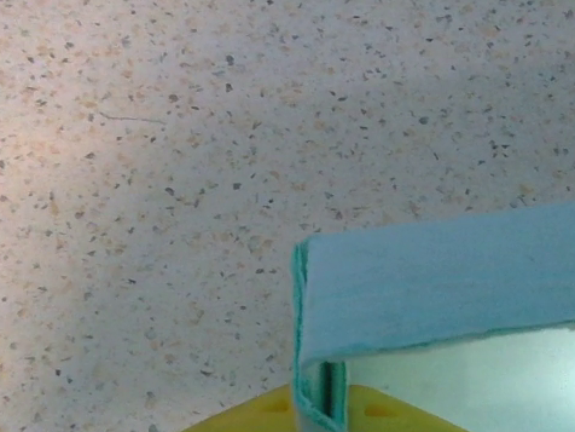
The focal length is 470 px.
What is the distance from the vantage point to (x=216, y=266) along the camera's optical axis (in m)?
0.17

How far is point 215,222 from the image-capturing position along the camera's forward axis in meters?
0.18

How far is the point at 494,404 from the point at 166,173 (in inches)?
5.57

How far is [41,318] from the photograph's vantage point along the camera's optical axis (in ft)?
0.58

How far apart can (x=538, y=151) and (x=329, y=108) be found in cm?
7.9

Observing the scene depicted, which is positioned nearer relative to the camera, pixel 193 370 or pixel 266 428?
pixel 266 428

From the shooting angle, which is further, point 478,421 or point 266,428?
point 478,421

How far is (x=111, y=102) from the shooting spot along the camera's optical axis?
195 millimetres

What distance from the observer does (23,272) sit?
182mm

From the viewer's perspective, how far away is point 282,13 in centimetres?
19.4

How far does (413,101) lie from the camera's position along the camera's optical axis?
7.01 inches

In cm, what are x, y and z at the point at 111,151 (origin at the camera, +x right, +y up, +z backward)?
(-6.8, 2.5, -18.9)

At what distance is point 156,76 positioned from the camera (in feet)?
0.64

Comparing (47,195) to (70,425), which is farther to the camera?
(47,195)

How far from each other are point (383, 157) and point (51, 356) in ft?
0.46

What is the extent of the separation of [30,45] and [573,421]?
24.9 centimetres

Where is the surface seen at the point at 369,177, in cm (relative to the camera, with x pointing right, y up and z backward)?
(3.0, 1.4, -17.3)
